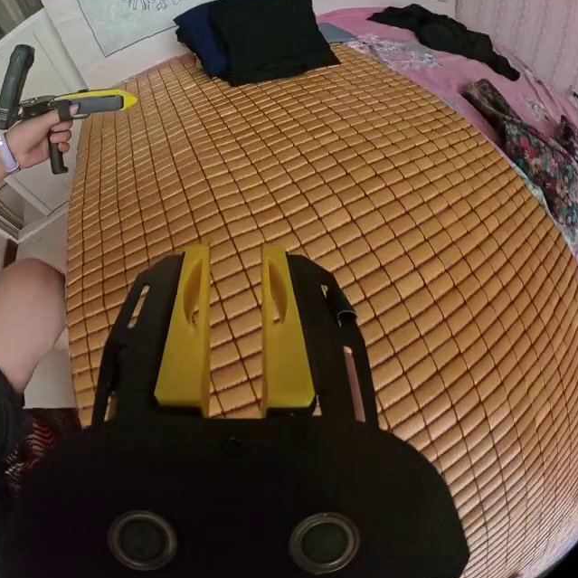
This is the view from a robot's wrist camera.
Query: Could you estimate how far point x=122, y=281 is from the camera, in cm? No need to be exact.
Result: Approx. 30 centimetres.
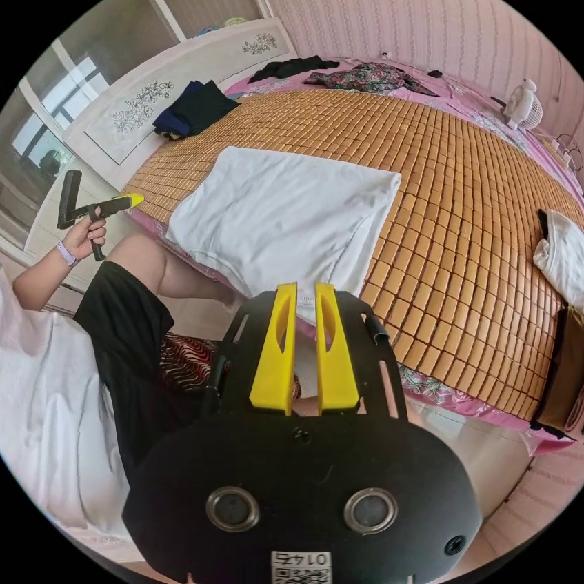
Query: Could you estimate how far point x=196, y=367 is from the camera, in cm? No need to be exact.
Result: Approx. 38 centimetres.
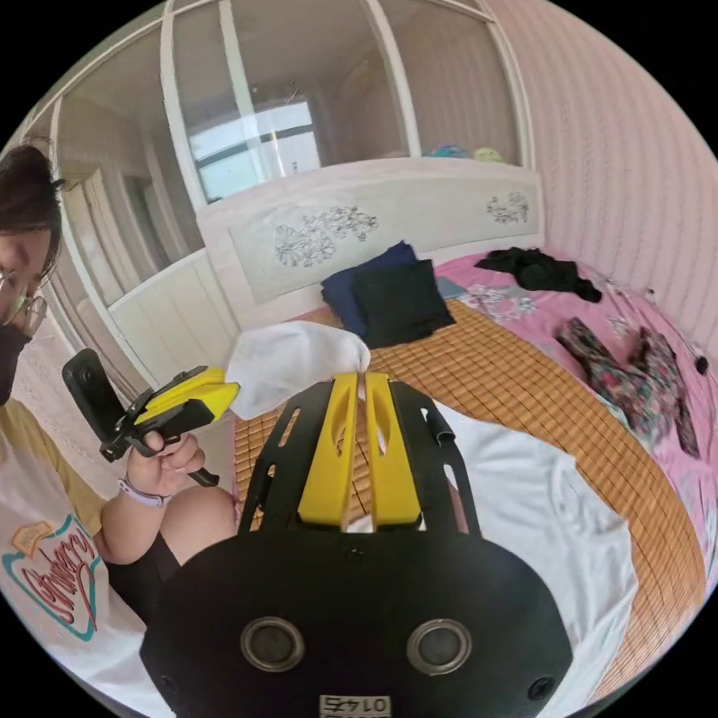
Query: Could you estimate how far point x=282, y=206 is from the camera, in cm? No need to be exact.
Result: Approx. 74 centimetres.
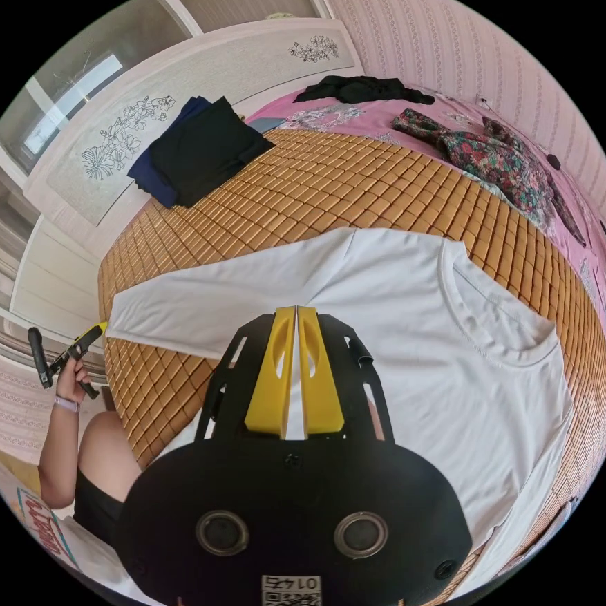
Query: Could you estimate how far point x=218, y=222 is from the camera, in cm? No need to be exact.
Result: Approx. 35 centimetres.
